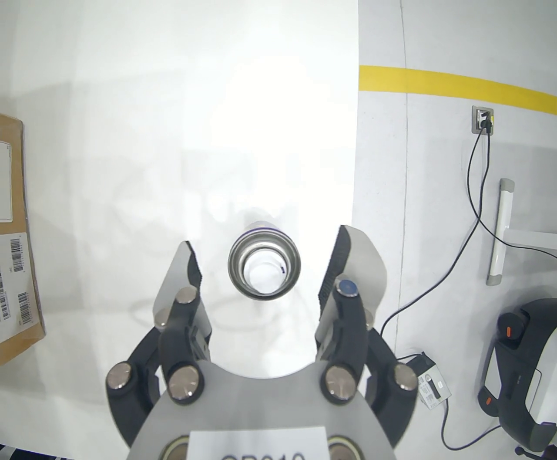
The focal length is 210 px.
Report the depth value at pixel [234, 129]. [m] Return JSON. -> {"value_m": 0.200}
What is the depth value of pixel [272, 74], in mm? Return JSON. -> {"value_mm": 194}
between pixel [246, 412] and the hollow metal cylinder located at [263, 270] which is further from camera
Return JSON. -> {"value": "hollow metal cylinder located at [263, 270]"}
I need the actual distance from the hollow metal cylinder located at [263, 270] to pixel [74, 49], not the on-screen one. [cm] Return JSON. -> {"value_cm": 28.0}
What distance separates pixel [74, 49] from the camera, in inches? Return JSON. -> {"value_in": 7.1}
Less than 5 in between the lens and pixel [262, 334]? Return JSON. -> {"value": false}
